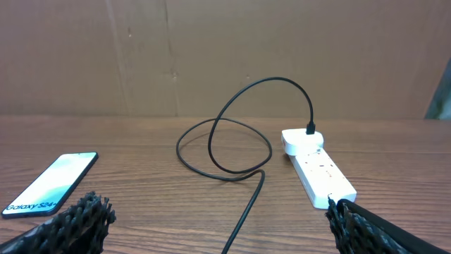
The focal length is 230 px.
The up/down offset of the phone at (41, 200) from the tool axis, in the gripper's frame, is 176 millimeters down.
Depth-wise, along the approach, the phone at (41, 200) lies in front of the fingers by 195 millimeters.
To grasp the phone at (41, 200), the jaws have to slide left.
